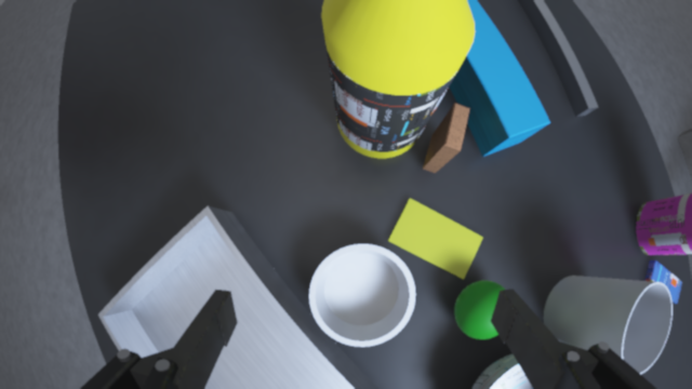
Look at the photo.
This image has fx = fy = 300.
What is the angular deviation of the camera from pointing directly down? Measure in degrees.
9
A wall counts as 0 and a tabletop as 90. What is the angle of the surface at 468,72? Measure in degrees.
1
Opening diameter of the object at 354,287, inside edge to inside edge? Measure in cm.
6
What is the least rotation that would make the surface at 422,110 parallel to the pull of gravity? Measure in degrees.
0
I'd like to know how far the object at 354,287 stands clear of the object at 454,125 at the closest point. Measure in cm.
6
